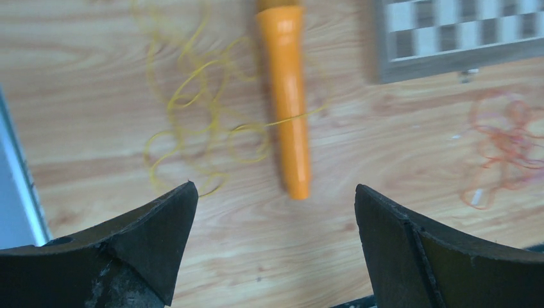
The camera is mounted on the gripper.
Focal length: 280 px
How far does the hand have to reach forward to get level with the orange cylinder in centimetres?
19.2 cm
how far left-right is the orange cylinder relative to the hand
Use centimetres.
right 0.4 cm
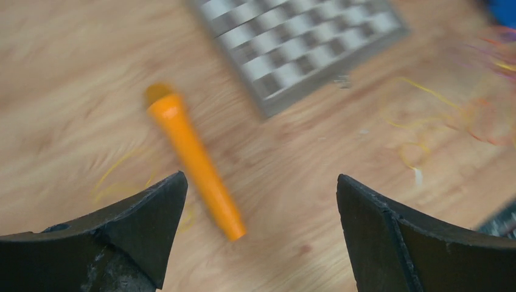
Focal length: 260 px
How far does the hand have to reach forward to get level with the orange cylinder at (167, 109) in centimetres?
17.4 cm
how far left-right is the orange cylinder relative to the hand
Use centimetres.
left 12.3 cm
